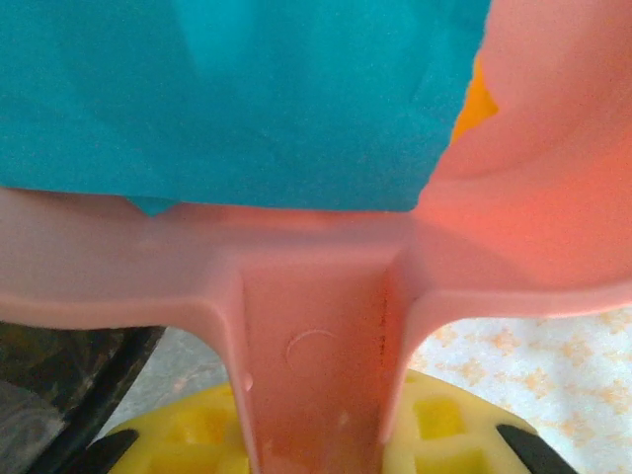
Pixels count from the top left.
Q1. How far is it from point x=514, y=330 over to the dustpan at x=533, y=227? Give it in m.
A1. approx. 0.857 meters

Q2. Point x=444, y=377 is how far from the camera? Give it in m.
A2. approx. 0.857 meters

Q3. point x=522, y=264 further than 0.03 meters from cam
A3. yes

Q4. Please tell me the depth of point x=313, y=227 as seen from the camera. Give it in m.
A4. approx. 0.066 meters

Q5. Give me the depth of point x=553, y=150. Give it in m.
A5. approx. 0.073 meters

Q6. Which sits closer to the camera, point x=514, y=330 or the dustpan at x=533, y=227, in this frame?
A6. the dustpan at x=533, y=227

